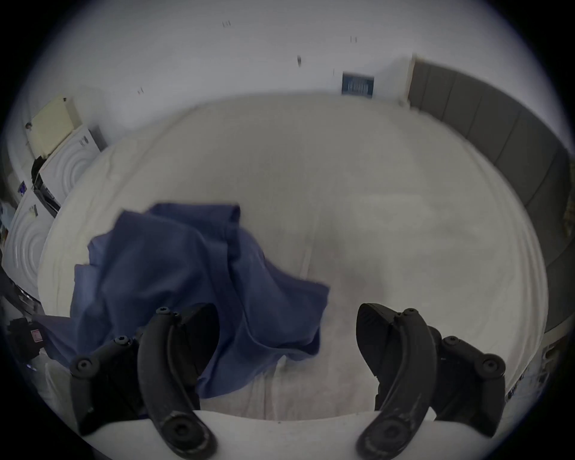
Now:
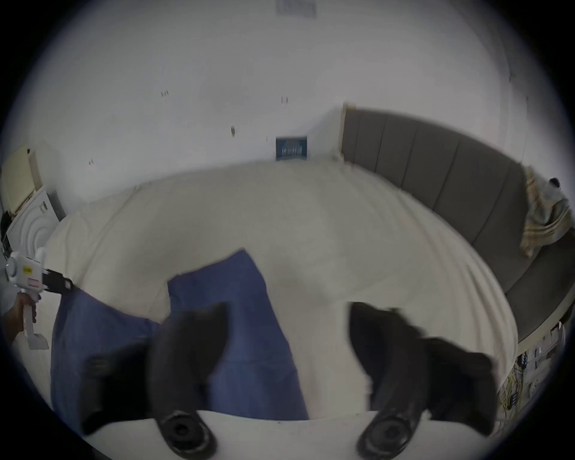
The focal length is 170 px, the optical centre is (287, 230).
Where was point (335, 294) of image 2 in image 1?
[419, 189]
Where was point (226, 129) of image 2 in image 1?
[292, 59]
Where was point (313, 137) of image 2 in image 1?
[380, 79]
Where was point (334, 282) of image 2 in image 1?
[416, 179]
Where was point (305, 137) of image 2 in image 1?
[372, 78]
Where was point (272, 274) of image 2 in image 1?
[357, 159]
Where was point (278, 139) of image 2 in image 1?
[344, 74]
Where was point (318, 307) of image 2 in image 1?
[405, 193]
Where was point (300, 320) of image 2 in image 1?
[389, 200]
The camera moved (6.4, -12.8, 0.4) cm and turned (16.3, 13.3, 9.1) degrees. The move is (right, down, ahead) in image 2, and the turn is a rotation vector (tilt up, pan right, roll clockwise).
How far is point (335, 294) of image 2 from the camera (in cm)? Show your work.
Same point in image 1: (419, 189)
Lens distortion: too large to triangulate
Depth ~ 25.5 cm
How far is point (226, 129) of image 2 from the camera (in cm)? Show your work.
Same point in image 1: (292, 59)
Lens distortion: too large to triangulate
Depth ~ 73.5 cm
